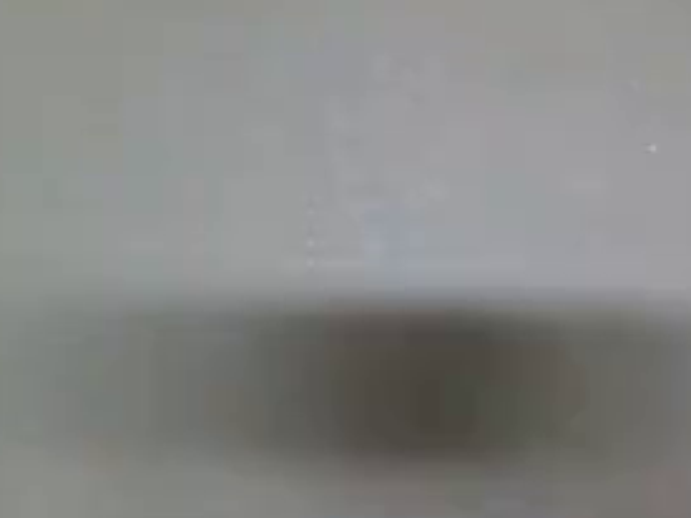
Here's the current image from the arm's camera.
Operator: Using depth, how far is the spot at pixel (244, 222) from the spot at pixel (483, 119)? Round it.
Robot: 5 centimetres.
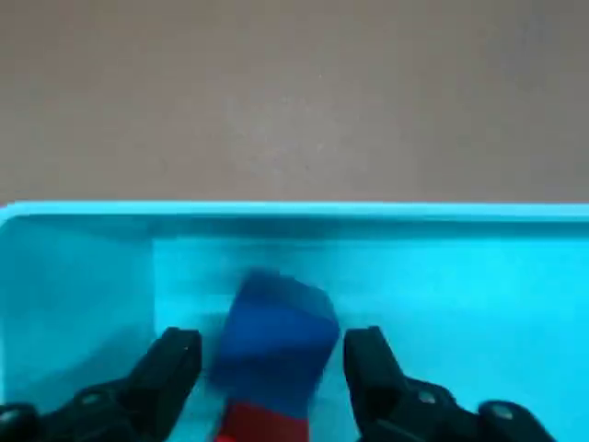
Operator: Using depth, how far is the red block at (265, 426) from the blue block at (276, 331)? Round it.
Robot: 6 centimetres.
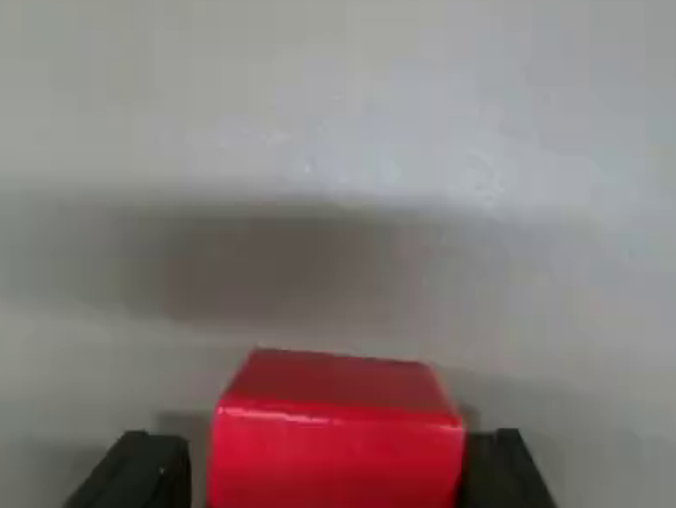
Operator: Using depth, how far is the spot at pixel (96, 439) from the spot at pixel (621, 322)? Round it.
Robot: 14 centimetres.
